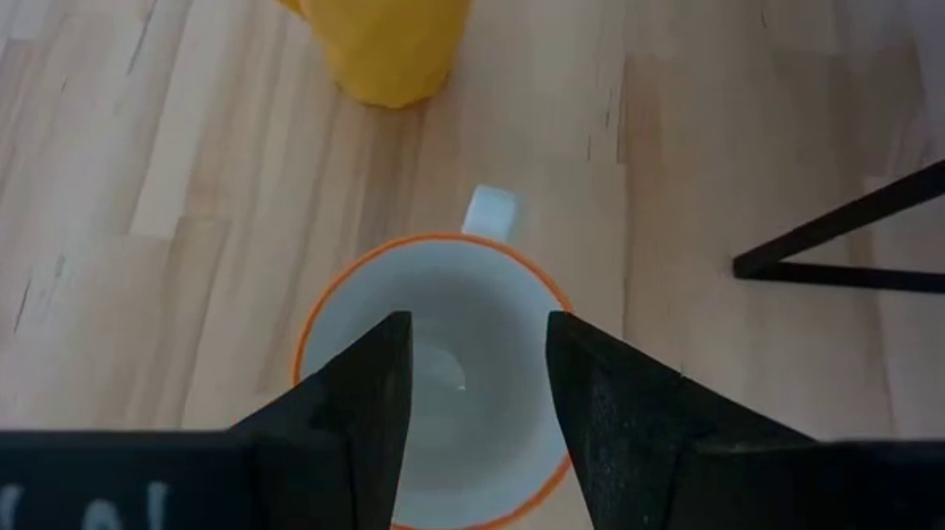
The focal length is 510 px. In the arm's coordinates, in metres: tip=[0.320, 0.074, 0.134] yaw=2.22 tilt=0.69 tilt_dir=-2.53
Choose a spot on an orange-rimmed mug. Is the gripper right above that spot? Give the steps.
Orange-rimmed mug: at (486, 458)
Spot straight below the gripper: (457, 393)
Offset right in the picture ≈ 0.003 m
Offset up in the picture ≈ -0.025 m
Picture right, in the arm's axes = (cos(yaw), sin(yaw)) = (cos(2.22), sin(2.22)) = (-0.605, 0.797)
Picture up, in the arm's axes = (-sin(yaw), cos(yaw)) = (-0.797, -0.605)
Move = offset right × picture right + offset up × picture up = 0.003 × (-0.605, 0.797) + (-0.025) × (-0.797, -0.605) = (0.018, 0.018) m
Goal = tip + move = (0.320, 0.074) + (0.018, 0.018) = (0.338, 0.092) m
Length of the move = √(0.018² + 0.018²) = 0.025 m
Lined up (within 0.02 m)? 0.025 ≥ 0.02, so no
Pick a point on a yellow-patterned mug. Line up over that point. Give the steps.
Yellow-patterned mug: at (383, 8)
Spot straight below the gripper: (457, 393)
Offset right in the picture ≈ -0.032 m
Offset up in the picture ≈ 0.138 m
Picture right, in the arm's axes = (cos(yaw), sin(yaw)) = (cos(2.22), sin(2.22)) = (-0.605, 0.797)
Picture up, in the arm's axes = (-sin(yaw), cos(yaw)) = (-0.797, -0.605)
Move = offset right × picture right + offset up × picture up = -0.032 × (-0.605, 0.797) + 0.138 × (-0.797, -0.605) = (-0.091, -0.109) m
Goal = tip + move = (0.320, 0.074) + (-0.091, -0.109) = (0.229, -0.035) m
Length of the move = √((-0.091)² + (-0.109)²) = 0.142 m
Lined up before moving (within 0.02 m)? 0.142 ≥ 0.02, so no
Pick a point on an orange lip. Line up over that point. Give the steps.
Orange lip: at (531, 503)
Spot straight below the gripper: (457, 393)
Offset right in the picture ≈ 0.016 m
Offset up in the picture ≈ -0.037 m
Picture right, in the arm's axes = (cos(yaw), sin(yaw)) = (cos(2.22), sin(2.22)) = (-0.605, 0.797)
Picture up, in the arm's axes = (-sin(yaw), cos(yaw)) = (-0.797, -0.605)
Move = offset right × picture right + offset up × picture up = 0.016 × (-0.605, 0.797) + (-0.037) × (-0.797, -0.605) = (0.020, 0.035) m
Goal = tip + move = (0.320, 0.074) + (0.020, 0.035) = (0.340, 0.109) m
Length of the move = √(0.020² + 0.035²) = 0.040 m
Lined up before moving (within 0.02 m)? 0.040 ≥ 0.02, so no
